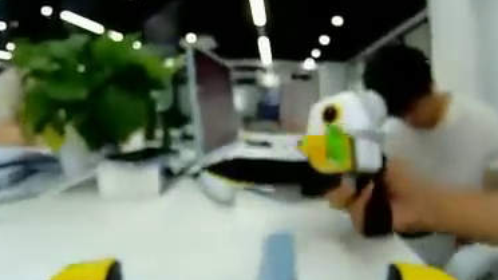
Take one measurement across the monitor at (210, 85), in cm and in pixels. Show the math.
True span ≈ 20.7 cm
Edges: (205, 51), (220, 147)
Apparent span = √((220 - 205)² + (147 - 51)²) = 97 px
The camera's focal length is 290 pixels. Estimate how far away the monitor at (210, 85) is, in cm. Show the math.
Depth = focal length · true span / apparent span = 290 · 20.7 / 97 = 61.9 cm
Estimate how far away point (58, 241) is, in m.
0.23
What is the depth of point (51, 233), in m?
0.24
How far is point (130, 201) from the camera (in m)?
0.40
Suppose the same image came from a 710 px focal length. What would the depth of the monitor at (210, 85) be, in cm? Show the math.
Depth = focal length · true span / apparent span = 710 · 20.7 / 97 = 151.5 cm
